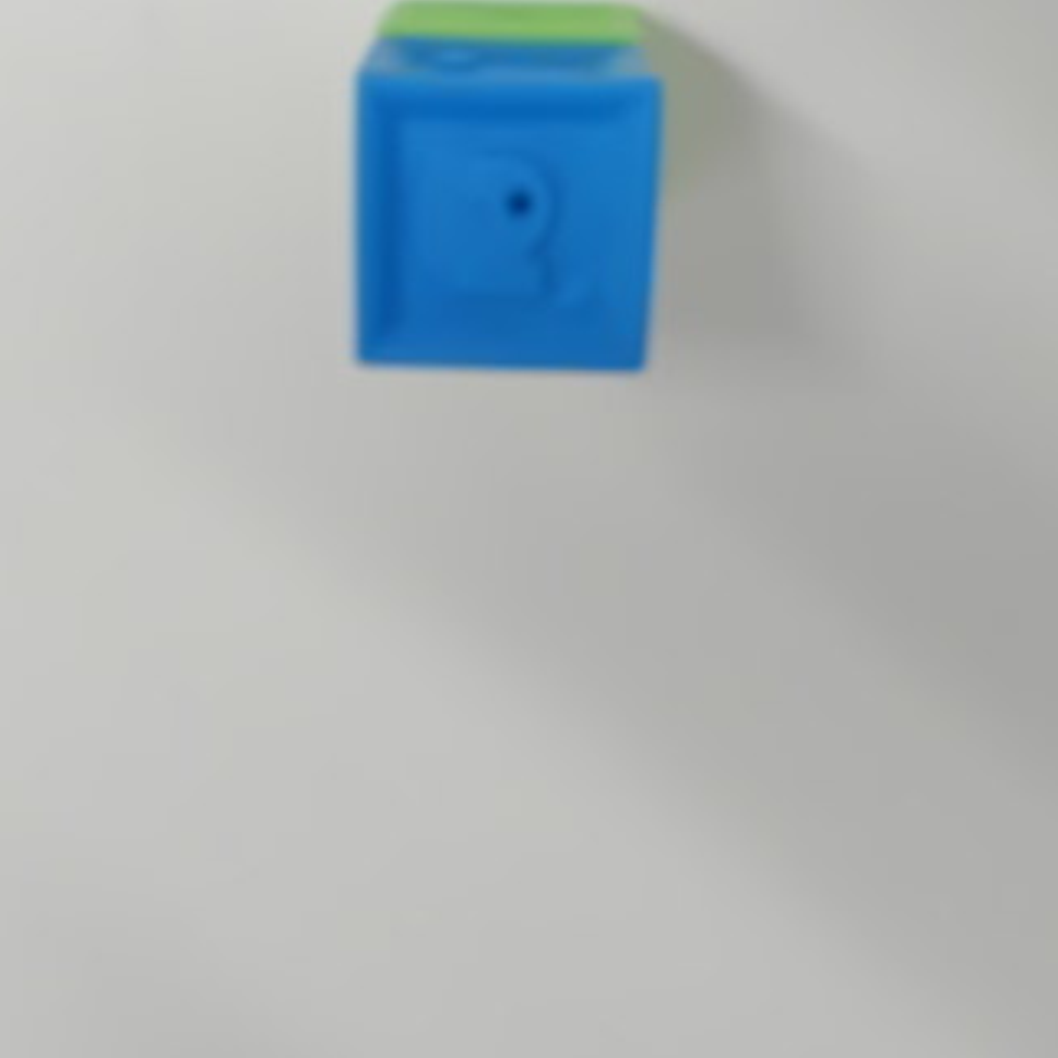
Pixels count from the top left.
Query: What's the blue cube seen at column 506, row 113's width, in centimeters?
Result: 5.3
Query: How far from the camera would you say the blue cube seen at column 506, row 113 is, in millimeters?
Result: 289
